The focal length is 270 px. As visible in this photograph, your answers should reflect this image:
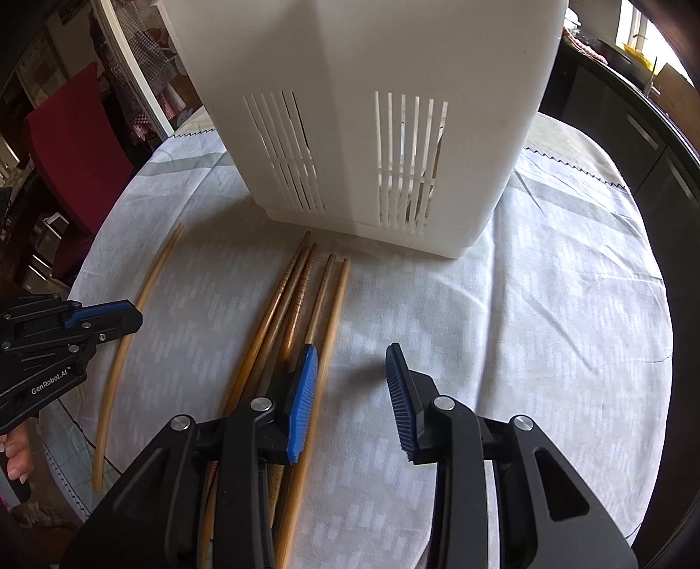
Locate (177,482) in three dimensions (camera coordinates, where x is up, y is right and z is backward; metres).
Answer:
(-0.046, -0.041, -0.042)

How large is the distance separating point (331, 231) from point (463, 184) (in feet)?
0.29

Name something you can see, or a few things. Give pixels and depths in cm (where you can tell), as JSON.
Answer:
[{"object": "red chair", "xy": [74, 127]}, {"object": "basket", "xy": [362, 114], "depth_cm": 7.9}]

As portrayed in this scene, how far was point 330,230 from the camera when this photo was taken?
0.17m

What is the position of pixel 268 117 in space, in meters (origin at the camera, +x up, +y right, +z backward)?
(0.070, -0.032, -0.090)

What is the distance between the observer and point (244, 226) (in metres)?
0.18

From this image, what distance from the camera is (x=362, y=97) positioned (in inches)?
2.86

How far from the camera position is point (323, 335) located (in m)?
0.14

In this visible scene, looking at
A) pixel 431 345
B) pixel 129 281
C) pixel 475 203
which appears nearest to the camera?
pixel 475 203

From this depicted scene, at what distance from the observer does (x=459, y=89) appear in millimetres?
58

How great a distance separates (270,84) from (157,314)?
0.16 m

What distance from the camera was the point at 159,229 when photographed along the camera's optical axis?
191mm

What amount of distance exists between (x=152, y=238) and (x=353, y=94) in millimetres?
208

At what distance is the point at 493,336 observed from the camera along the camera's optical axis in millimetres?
128

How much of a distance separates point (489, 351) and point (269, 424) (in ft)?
0.37

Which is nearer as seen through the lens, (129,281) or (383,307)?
(383,307)

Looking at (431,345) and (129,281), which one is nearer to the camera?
(431,345)

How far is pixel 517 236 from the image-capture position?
15.1 centimetres
